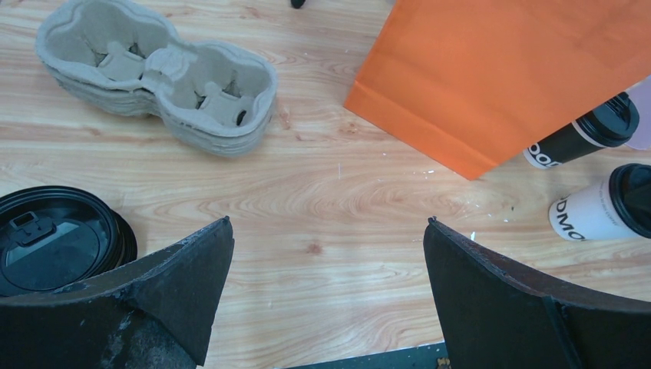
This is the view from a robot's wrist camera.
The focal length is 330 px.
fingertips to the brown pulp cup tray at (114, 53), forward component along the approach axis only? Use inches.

9.9 inches

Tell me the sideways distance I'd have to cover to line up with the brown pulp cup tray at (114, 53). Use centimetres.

left by 23.2 centimetres

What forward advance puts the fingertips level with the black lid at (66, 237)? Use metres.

0.050 metres

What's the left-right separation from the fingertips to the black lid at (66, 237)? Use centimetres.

left by 20.7 centimetres

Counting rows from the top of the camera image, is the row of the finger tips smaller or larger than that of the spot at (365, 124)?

larger

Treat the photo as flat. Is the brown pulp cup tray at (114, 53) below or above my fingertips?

above

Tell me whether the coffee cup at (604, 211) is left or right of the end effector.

right

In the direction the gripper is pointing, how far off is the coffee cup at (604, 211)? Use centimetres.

14.8 centimetres

